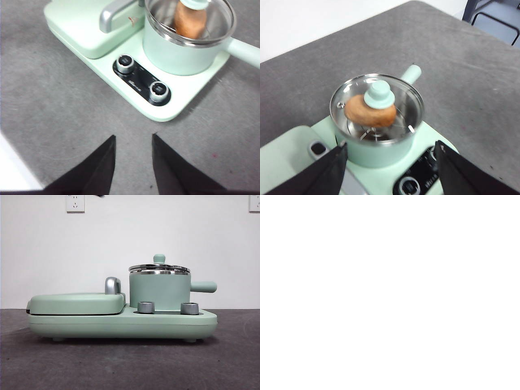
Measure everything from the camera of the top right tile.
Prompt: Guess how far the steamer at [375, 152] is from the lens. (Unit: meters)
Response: 0.314 meters

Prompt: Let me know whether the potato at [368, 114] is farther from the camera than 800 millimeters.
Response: nope

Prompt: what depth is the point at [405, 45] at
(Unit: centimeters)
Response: 70.7 centimeters

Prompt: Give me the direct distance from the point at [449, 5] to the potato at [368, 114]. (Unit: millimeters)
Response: 1158 millimeters

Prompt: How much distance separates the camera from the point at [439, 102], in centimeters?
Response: 55.3 centimeters

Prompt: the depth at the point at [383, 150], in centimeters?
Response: 31.0 centimeters

